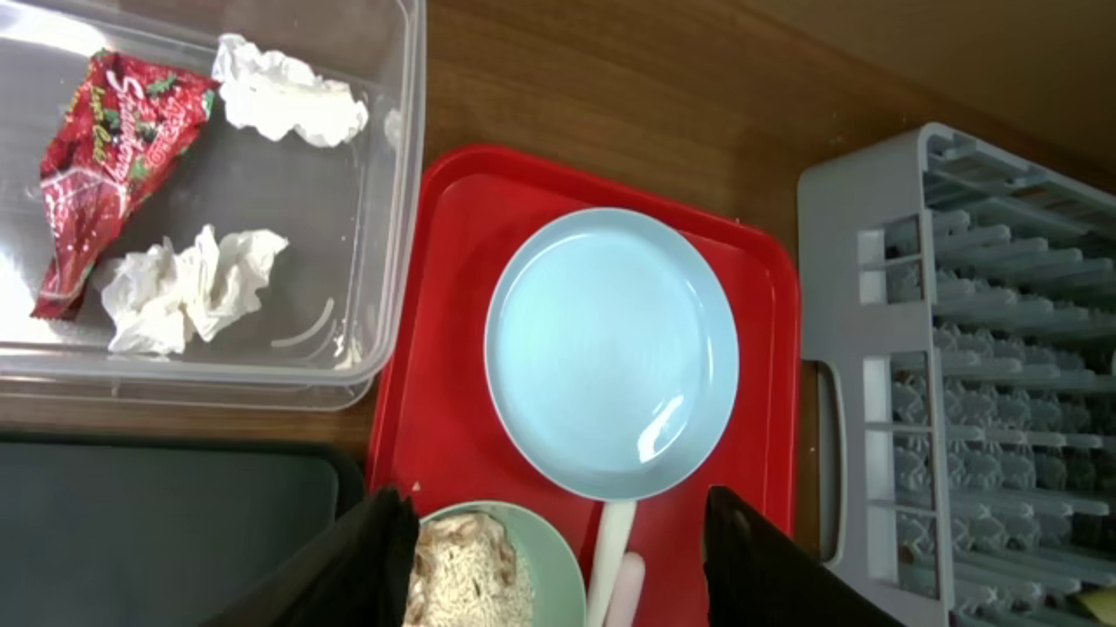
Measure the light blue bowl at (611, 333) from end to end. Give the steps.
Physical size ≈ 18.4 cm
Opposite edges: (612, 209), (612, 498)
Size in the image = 498 − 209 = 289 px
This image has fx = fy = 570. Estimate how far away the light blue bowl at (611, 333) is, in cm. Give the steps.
Depth = focal length × physical size ÷ size in the image = 570 × 18.4 ÷ 289 = 36.3 cm
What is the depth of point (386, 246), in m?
0.234
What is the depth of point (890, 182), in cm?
39.7
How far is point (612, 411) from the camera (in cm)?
36.9
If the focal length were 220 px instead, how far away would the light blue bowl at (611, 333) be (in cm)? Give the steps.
Depth = focal length × physical size ÷ size in the image = 220 × 18.4 ÷ 289 = 14.0 cm
